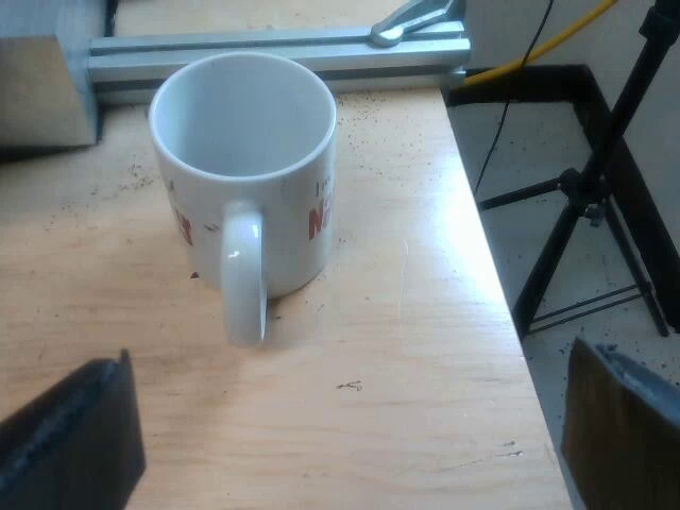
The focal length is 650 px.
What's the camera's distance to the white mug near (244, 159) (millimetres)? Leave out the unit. 359
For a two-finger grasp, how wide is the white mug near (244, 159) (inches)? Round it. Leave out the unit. 3
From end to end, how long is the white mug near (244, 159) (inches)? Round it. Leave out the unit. 5
